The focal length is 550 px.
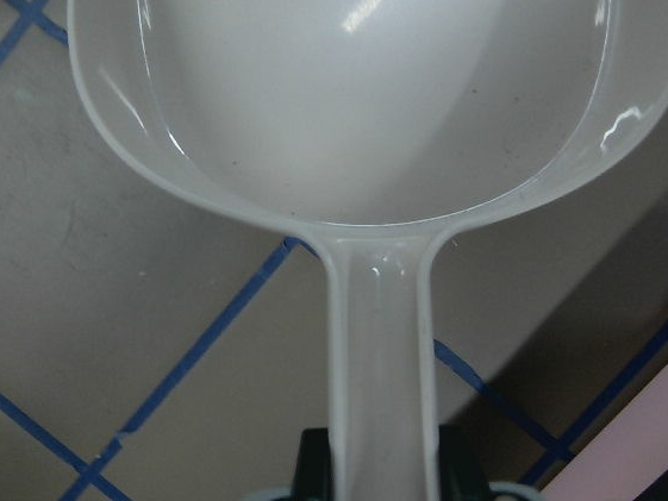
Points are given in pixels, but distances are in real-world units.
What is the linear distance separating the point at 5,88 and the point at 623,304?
0.43 meters

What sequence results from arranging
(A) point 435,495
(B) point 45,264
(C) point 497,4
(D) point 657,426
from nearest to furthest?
(A) point 435,495 → (C) point 497,4 → (D) point 657,426 → (B) point 45,264

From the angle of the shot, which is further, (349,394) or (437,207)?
(437,207)

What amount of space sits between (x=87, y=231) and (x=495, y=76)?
282 millimetres

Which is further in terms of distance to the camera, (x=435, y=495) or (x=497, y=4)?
(x=497, y=4)

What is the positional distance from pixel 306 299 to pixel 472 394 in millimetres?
128

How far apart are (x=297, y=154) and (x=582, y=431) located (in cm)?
27.4

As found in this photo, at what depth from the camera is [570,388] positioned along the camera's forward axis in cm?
36.3

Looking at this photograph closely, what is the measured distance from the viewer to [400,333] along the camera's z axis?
158mm

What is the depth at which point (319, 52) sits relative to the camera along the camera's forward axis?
242mm

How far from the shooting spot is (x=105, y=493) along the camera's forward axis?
1.283 ft

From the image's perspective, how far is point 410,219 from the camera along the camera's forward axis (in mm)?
227

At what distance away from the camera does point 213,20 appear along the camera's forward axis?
0.24 metres

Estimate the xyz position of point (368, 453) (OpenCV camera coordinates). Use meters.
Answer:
(0.009, 0.054, 0.145)

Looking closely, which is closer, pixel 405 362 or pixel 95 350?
pixel 405 362

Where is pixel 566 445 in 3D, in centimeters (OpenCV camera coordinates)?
(15.5, 13.1, 36.6)

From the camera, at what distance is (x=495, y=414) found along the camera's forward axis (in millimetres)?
368

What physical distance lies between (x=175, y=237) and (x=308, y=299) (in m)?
0.10

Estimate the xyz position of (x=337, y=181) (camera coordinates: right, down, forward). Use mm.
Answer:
(2, -29, 235)

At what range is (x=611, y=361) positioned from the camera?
0.36 meters

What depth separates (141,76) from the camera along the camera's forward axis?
0.23 metres

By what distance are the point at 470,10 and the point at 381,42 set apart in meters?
0.04

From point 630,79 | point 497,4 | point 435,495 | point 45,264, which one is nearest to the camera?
point 435,495
